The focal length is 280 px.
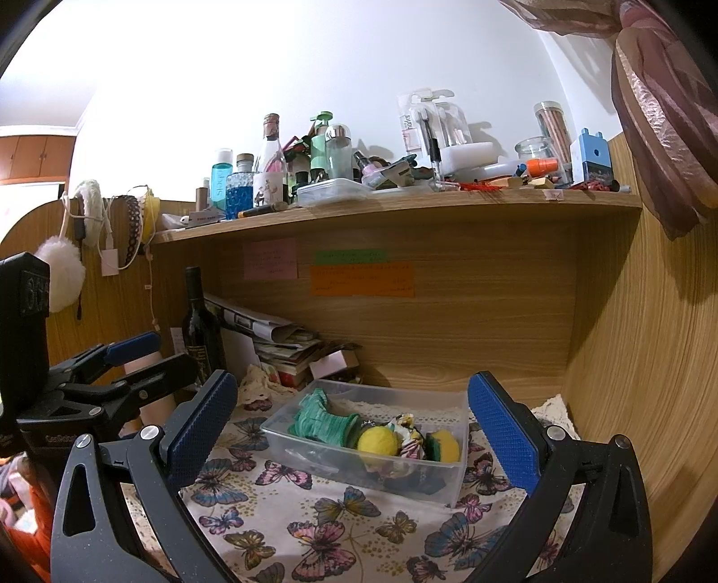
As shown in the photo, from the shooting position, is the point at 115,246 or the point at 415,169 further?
the point at 115,246

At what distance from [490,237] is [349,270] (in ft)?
0.890

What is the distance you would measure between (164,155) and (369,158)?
772mm

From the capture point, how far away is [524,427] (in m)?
0.065

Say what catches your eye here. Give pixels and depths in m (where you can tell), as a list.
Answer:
- patterned scrunchie [411, 431]: 0.311 m
- clear plastic bin [286, 446]
- green knitted cloth [322, 422]: 0.336 m
- yellow ball [377, 442]: 0.294 m
- dark wine bottle [199, 328]: 0.418 m
- yellow-green sponge [444, 446]: 0.288 m

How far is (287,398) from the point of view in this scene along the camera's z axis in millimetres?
483

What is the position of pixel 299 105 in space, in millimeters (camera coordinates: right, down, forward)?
(-118, -441, 519)

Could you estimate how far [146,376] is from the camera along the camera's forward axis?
0.113 m

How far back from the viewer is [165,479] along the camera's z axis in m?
0.049

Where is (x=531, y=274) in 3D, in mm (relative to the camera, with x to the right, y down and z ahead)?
(321, -40, 416)

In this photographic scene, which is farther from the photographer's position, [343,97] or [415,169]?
[343,97]

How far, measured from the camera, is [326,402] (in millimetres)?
365

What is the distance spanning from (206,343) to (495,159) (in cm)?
51.2

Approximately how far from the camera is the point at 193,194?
2.179ft

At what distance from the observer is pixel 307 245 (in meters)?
0.555

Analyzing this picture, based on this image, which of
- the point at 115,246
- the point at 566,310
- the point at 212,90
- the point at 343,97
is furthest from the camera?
the point at 212,90

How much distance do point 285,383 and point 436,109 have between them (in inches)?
22.31

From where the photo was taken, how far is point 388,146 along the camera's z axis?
0.477 m
